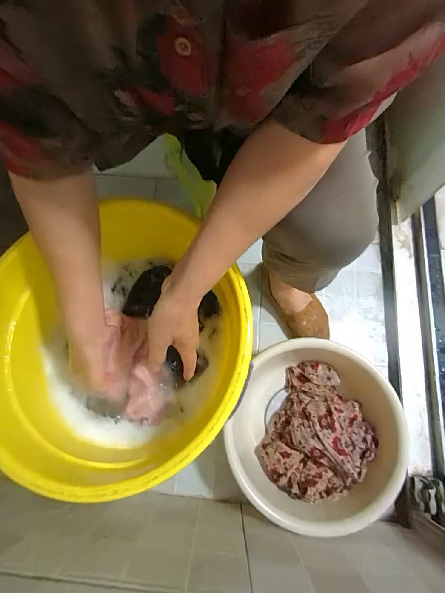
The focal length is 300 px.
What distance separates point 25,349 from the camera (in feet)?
1.537

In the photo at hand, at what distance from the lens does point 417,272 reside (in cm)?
69.1

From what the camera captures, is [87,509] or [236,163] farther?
[87,509]

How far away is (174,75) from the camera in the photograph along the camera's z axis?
23.6 centimetres

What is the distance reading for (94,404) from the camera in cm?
48.5

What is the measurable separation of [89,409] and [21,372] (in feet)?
0.370

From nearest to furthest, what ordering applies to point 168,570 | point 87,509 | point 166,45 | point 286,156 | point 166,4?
point 166,4 < point 166,45 < point 286,156 < point 168,570 < point 87,509

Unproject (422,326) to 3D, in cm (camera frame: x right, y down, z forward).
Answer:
(43.3, 6.6, 65.8)

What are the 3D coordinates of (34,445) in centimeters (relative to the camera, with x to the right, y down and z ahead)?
(-23.1, 18.3, 37.4)

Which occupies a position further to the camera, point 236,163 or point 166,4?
point 236,163

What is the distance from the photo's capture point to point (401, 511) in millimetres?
601

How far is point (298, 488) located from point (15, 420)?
1.545 ft

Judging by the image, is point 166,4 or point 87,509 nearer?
point 166,4

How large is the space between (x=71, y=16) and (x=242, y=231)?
0.641 feet

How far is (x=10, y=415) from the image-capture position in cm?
38.6

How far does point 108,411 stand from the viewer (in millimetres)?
485

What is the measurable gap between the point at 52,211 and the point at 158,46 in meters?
0.202

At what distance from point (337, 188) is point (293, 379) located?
454 mm

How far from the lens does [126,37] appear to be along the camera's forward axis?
20.9 cm

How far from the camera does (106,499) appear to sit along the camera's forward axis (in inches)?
12.98

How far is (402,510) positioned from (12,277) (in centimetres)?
80.4

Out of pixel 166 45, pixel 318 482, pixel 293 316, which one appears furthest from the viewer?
pixel 293 316

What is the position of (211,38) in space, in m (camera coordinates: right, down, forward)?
(-0.007, -0.178, 0.210)
